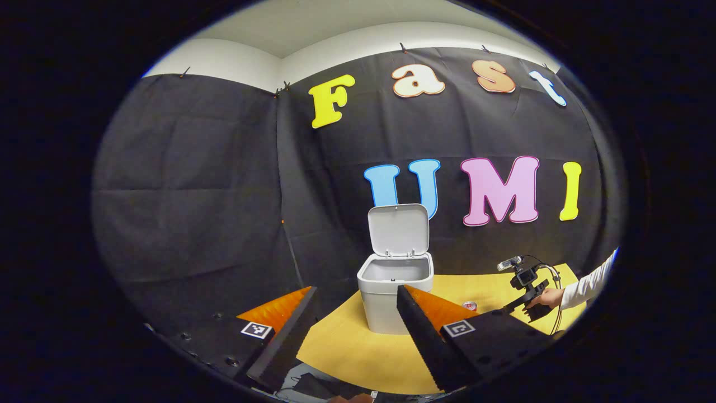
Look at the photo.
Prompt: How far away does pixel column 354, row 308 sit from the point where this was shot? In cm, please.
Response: 65.6 centimetres.

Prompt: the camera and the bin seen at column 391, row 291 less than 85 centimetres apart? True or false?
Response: True.

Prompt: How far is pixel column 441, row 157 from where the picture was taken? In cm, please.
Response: 63.9 centimetres.

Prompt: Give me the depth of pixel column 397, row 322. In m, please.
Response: 0.443 metres.

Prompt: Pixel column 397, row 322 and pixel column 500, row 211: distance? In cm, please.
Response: 61.7 centimetres.

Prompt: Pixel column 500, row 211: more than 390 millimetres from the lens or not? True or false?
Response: True.

